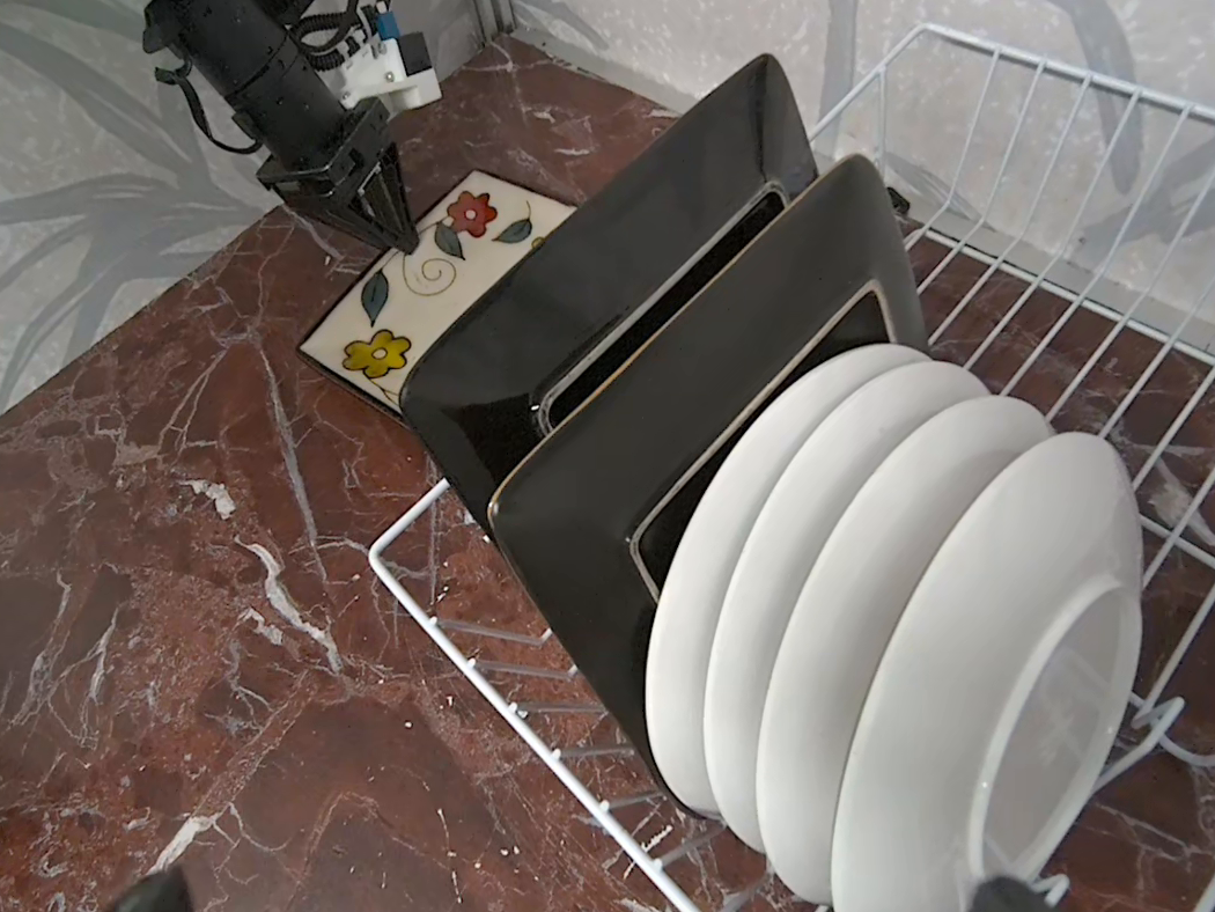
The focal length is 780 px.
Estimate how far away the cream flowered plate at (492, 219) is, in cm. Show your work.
Real size ≈ 20.7 cm
Edges: (345, 381), (514, 185)
Size in pixels = √((514 - 345)² + (381 - 185)²) = 259 px
Distance = focal length · real size / size in pixels = 780 · 20.7 / 259 = 62.3 cm
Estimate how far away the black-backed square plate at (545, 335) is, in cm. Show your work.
Real size ≈ 20.5 cm
Edges: (435, 457), (789, 87)
Size in pixels = √((789 - 435)² + (457 - 87)²) = 512 px
Distance = focal length · real size / size in pixels = 780 · 20.5 / 512 = 31.2 cm
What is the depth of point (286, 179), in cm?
55.3
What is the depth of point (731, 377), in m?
0.270
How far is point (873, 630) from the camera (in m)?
0.243
